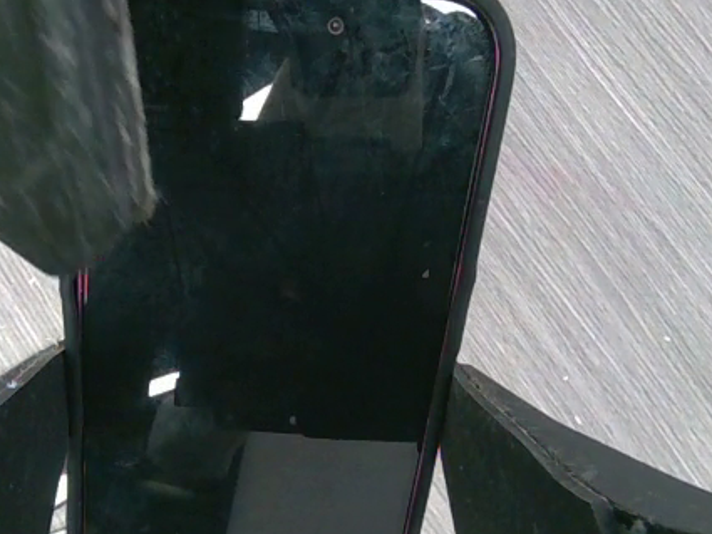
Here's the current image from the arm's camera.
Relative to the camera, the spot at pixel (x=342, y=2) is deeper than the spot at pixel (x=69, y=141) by 5 centimeters.
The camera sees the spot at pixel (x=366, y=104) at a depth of 12 centimeters.
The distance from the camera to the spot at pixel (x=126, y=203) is 7 centimeters.
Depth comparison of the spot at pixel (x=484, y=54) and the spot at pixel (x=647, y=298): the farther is the spot at pixel (x=647, y=298).
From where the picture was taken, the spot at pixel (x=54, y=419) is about 12 centimeters away.
